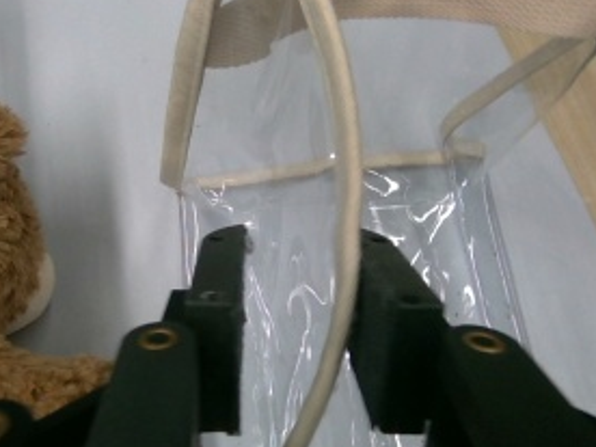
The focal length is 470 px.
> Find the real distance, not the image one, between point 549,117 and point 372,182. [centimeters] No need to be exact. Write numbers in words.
fifteen centimetres
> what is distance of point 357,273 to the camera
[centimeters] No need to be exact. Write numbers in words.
nine centimetres
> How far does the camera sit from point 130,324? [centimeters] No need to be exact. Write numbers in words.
twenty-seven centimetres
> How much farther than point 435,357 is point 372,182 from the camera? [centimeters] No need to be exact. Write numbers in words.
twenty-three centimetres
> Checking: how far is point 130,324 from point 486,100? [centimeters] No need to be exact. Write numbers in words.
twenty-eight centimetres
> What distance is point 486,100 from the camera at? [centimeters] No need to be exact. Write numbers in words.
thirty-four centimetres
